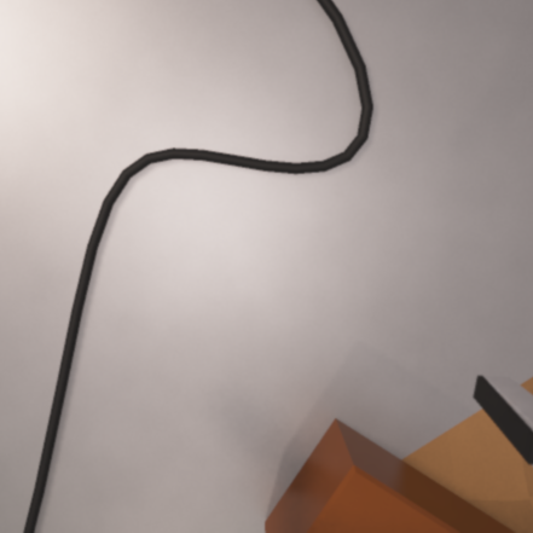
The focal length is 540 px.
(1) How far is pixel (341,265) laterally from where the fingertips are?
(A) left: 43 millimetres
(B) right: 43 millimetres
Solution: (B) right: 43 millimetres
(2) distance from fingertips to pixel (368,413)?
(A) 198 millimetres
(B) 424 millimetres
(C) 93 millimetres
(D) 43 millimetres
Solution: (C) 93 millimetres
(3) Give the along-axis distance from the fingertip plane to pixel (341,265).
(A) 72 millimetres
(B) 36 millimetres
(C) 143 millimetres
(D) 18 millimetres
Solution: (A) 72 millimetres
